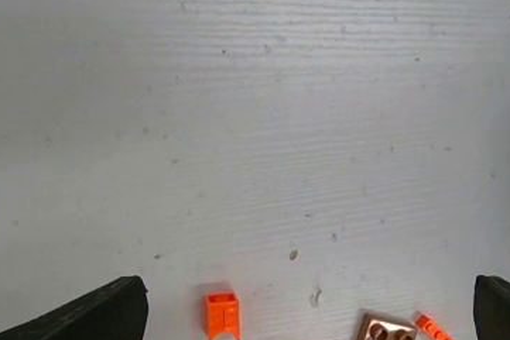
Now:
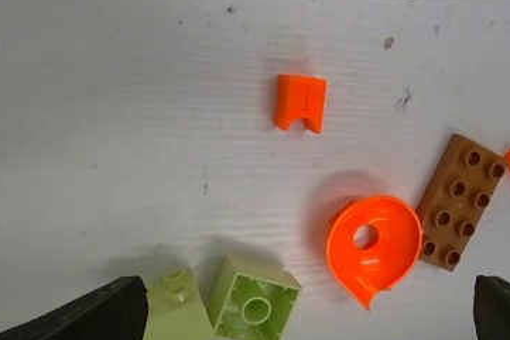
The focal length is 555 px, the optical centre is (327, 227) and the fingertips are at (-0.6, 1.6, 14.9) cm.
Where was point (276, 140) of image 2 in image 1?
out of view
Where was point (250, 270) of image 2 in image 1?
out of view
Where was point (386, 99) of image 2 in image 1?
[300, 297]
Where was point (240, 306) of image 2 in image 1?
out of view
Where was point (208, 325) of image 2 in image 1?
out of view
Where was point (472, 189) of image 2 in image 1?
out of view
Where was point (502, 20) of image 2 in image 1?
[391, 217]
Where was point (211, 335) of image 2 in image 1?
out of view
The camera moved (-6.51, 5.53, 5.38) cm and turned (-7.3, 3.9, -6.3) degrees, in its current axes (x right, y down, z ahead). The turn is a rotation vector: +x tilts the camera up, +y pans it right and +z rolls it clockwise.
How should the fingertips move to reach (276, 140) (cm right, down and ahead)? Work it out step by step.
Same point in image 1: out of view, so can't triangulate
Depth: about 24.0 cm
Right of the camera = (x - centre x) * depth / focal length = (276 - 327) * 24.0 / 555 = -2.2 cm
Down from the camera = (y - centre y) * depth / focal length = (140 - 227) * 24.0 / 555 = -3.8 cm
From the fingertips = (right, down, depth) - fingertips = (-2.2, -3.8, 24.0) - (-0.6, 1.6, 14.9) = (-1.6, -5.4, 9.1) cm
Is that point where the fingertips would close? no
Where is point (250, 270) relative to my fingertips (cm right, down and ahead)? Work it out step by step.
Same point in image 1: out of view, so can't triangulate
Depth: about 23.8 cm
Right of the camera = (x - centre x) * depth / focal length = (250 - 327) * 23.8 / 555 = -3.3 cm
Down from the camera = (y - centre y) * depth / focal length = (270 - 227) * 23.8 / 555 = 1.8 cm
From the fingertips = (right, down, depth) - fingertips = (-3.3, 1.8, 23.8) - (-0.6, 1.6, 14.9) = (-2.7, 0.2, 8.9) cm
Is that point where the fingertips would close? no
